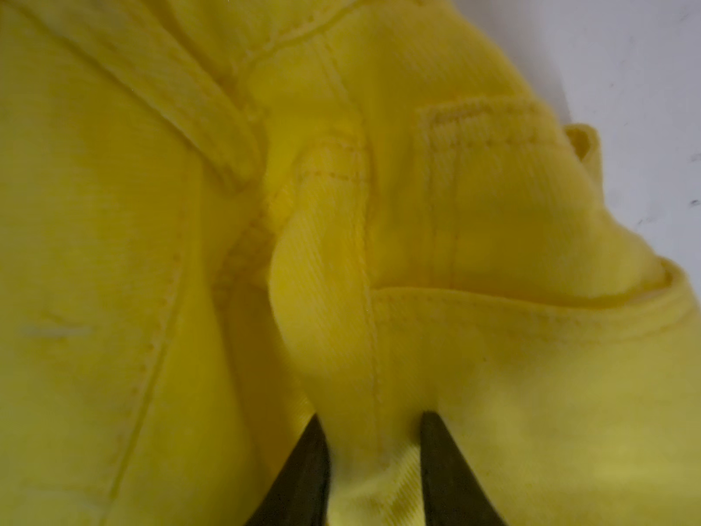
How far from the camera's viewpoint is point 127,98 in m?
0.07

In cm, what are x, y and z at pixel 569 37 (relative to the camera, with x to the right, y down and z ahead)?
(8.9, -8.5, 11.1)

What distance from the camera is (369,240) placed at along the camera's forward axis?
0.292ft

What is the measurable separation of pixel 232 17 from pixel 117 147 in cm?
3.9

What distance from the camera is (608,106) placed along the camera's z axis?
0.12 metres

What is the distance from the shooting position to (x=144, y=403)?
7.5 cm

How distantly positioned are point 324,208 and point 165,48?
46 mm

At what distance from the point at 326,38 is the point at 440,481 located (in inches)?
4.11

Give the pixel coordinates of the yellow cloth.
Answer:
(411, 273)

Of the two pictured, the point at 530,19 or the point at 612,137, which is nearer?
the point at 530,19

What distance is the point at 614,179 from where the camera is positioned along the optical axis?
13.2cm

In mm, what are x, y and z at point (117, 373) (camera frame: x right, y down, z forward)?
(-53, 24, 72)

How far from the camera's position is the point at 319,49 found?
77mm

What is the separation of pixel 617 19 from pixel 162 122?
173 millimetres

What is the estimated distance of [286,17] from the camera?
7.3 centimetres

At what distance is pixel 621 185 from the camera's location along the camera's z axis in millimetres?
133

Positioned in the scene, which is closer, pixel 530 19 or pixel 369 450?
pixel 369 450
